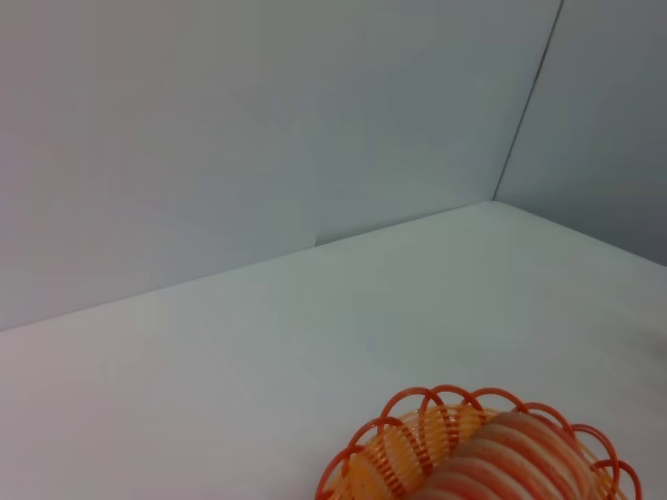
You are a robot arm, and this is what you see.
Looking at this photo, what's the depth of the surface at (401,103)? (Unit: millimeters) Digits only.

614

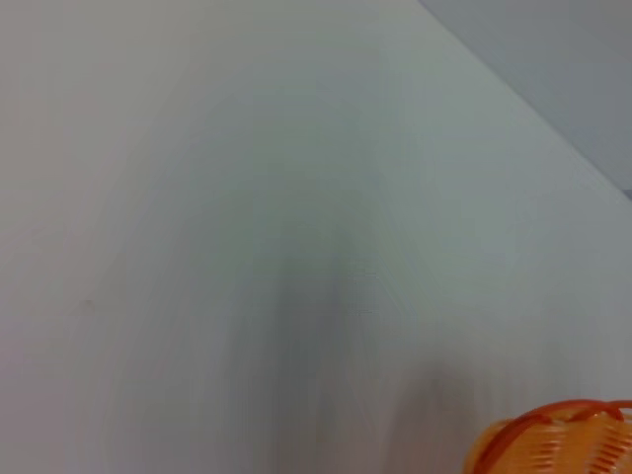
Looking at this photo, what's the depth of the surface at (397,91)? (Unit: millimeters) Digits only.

296

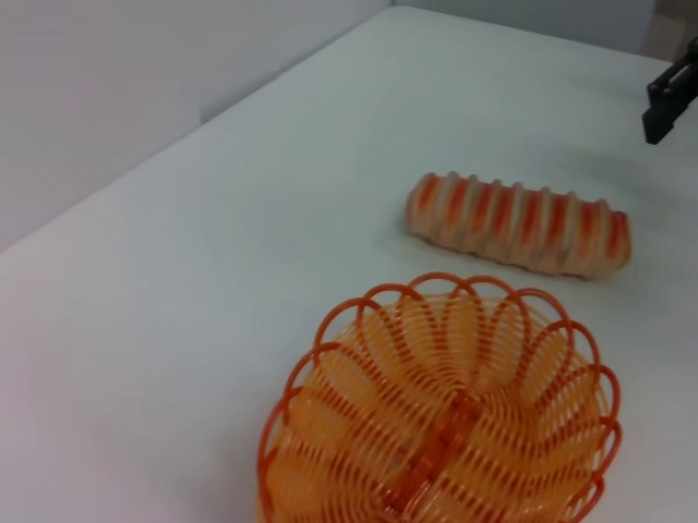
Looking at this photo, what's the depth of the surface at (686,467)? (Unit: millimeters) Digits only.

312

